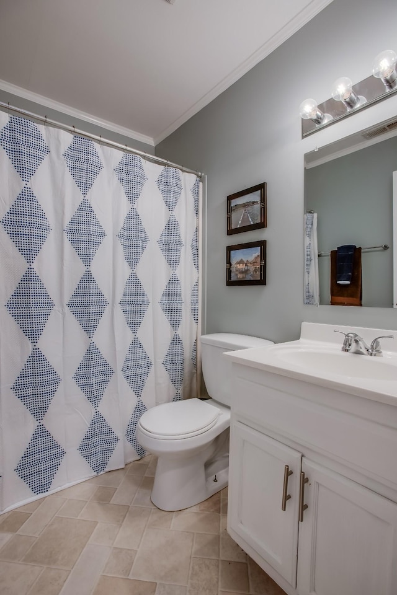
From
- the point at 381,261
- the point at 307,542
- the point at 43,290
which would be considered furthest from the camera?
the point at 43,290

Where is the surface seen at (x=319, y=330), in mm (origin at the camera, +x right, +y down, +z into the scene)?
(584, 157, 1376)

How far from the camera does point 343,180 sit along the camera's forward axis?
130cm

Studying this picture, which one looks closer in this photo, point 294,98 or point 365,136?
point 365,136

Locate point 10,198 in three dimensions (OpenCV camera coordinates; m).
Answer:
(-0.91, -0.48, 1.38)

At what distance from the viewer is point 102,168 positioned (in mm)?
1642

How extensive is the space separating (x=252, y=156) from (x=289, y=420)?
1.51m

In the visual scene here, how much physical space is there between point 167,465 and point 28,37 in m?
2.39

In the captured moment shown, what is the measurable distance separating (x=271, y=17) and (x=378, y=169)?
99 centimetres

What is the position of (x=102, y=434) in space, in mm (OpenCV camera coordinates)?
(-564, 803, 1671)

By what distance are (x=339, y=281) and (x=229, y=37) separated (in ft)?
4.76

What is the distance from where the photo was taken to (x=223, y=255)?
1.97 metres

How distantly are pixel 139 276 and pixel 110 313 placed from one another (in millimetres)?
287

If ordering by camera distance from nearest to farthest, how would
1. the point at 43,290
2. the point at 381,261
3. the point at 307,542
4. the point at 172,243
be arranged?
the point at 307,542, the point at 381,261, the point at 43,290, the point at 172,243

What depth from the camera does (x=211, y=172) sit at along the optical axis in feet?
6.73

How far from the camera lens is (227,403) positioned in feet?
5.29

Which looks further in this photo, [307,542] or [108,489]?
[108,489]

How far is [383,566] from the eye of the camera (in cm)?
71

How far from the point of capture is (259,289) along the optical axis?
5.62 feet

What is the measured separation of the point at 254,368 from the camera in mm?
1031

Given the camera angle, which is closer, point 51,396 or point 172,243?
point 51,396

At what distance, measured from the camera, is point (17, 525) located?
1.30 meters

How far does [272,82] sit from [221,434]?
79.4 inches
